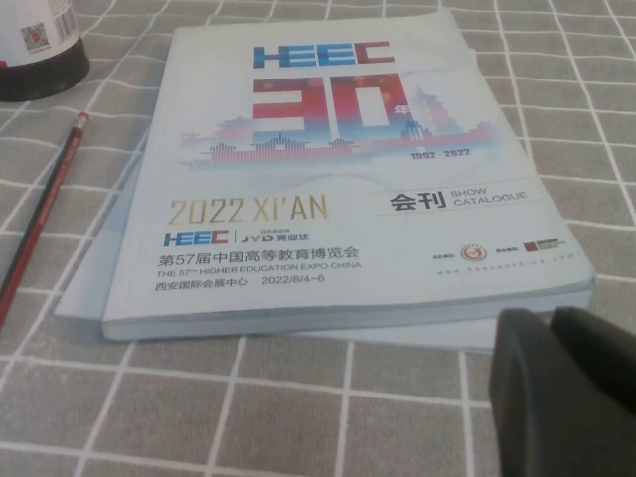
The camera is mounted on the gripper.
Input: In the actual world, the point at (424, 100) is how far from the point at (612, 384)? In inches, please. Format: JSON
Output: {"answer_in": 12.6}
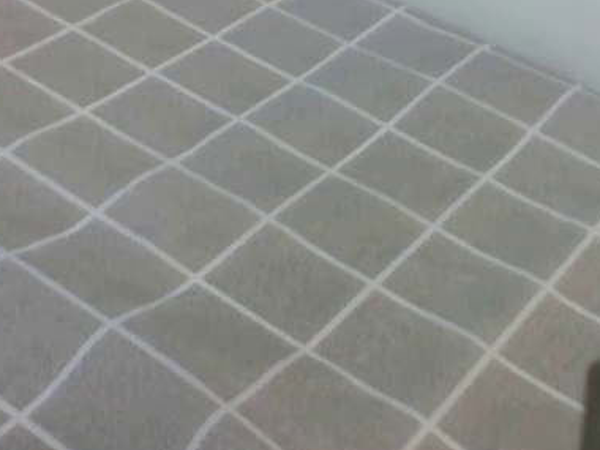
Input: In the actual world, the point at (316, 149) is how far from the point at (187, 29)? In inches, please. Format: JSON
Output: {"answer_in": 4.0}
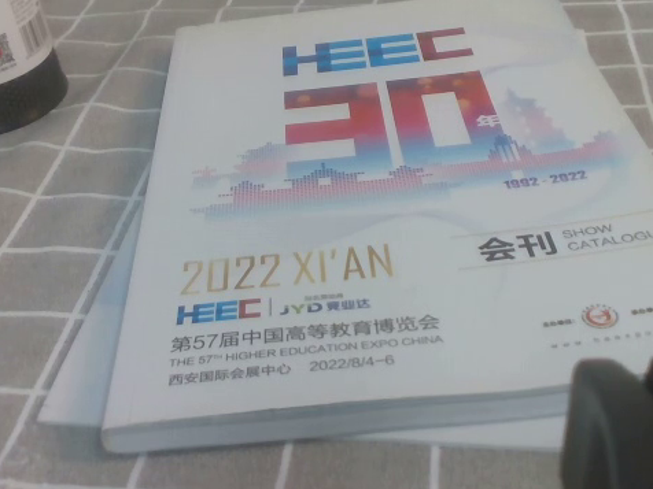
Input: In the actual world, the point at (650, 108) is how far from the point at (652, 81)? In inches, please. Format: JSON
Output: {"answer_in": 1.1}
